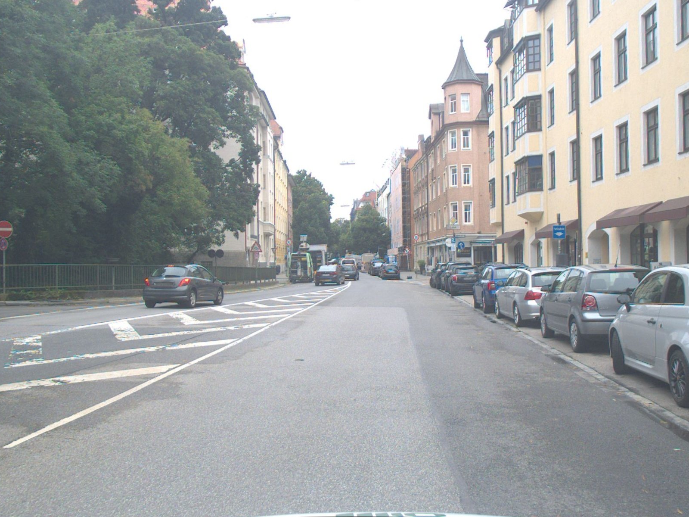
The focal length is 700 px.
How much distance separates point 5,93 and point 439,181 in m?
53.9

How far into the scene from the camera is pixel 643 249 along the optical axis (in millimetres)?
26385

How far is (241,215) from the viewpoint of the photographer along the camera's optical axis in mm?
46735

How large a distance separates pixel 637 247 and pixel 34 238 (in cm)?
2639

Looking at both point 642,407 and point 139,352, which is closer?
point 642,407

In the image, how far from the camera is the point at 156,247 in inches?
1584

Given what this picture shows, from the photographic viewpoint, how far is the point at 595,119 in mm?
29839

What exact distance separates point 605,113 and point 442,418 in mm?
25367

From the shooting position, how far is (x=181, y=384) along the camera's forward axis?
8.82 meters

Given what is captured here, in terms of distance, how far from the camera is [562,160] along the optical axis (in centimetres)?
3526

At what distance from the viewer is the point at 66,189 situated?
91.1 feet

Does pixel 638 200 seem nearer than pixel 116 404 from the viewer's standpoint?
No

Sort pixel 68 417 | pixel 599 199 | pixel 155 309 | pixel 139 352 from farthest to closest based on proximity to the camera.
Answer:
pixel 599 199 → pixel 155 309 → pixel 139 352 → pixel 68 417

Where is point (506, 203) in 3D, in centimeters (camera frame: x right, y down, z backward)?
(1117, -360, -4787)

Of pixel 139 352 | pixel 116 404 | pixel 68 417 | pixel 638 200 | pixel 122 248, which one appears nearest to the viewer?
pixel 68 417

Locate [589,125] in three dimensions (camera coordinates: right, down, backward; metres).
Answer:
(11.03, -5.73, -31.14)

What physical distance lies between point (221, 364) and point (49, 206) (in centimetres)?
2496

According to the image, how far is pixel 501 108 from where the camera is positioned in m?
48.6

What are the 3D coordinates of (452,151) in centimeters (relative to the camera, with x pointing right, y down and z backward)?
(1042, -985, -6661)

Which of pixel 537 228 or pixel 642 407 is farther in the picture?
pixel 537 228

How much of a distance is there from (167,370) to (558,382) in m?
5.37

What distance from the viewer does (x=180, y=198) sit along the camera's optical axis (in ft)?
113

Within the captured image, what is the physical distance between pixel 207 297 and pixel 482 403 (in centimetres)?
1846
